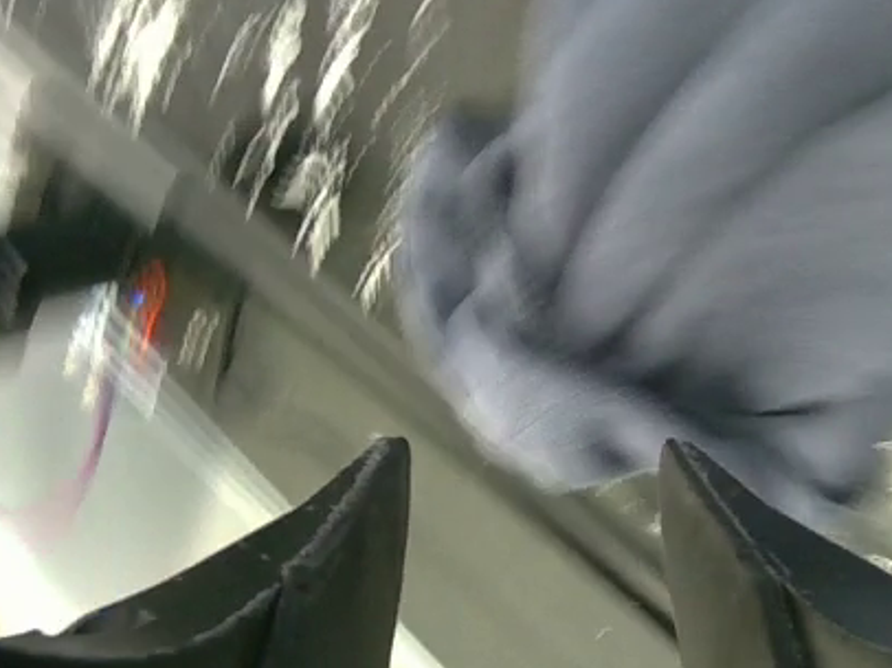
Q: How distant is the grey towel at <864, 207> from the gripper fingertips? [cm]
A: 14.2
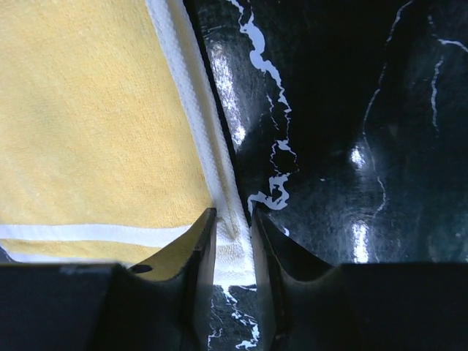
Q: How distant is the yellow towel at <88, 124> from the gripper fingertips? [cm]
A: 8.7
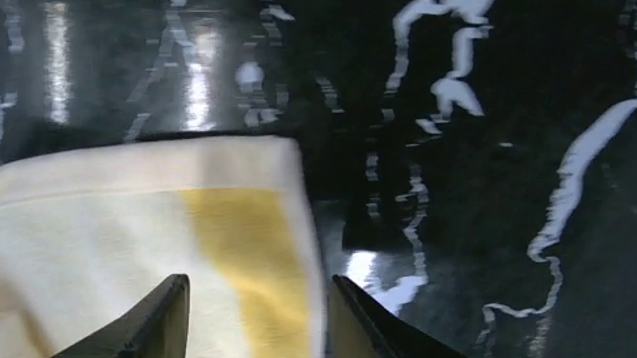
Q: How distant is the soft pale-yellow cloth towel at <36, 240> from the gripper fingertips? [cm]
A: 9.6
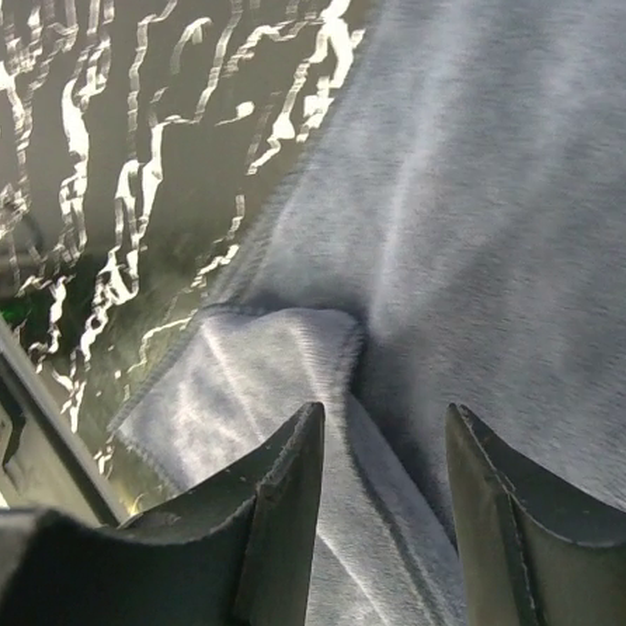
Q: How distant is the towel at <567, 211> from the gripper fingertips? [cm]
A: 7.5
